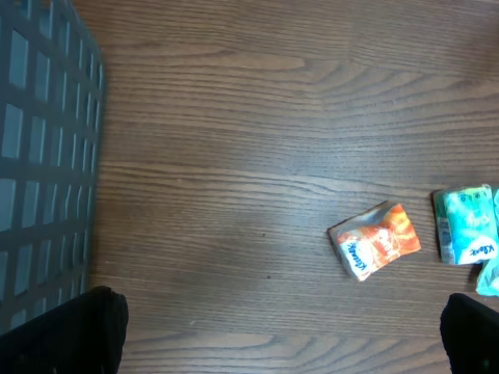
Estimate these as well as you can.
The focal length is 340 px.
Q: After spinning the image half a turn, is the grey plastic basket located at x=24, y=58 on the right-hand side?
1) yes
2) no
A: 1
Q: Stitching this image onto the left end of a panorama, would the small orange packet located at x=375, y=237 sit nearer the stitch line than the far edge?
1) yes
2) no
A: 1
